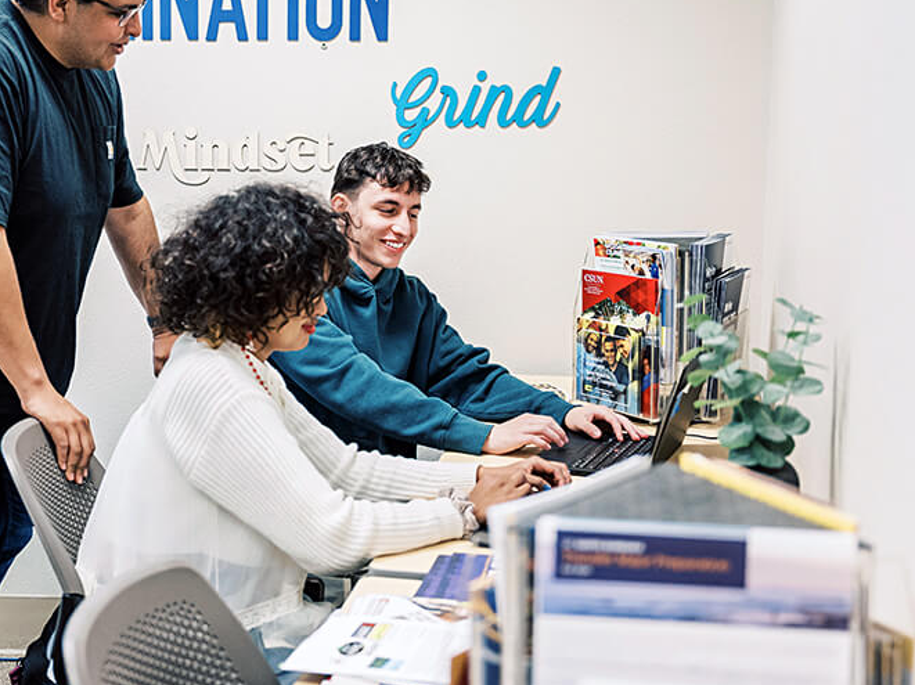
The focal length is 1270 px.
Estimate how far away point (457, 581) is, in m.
1.67
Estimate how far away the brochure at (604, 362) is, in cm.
245.1
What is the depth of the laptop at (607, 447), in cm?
213.3
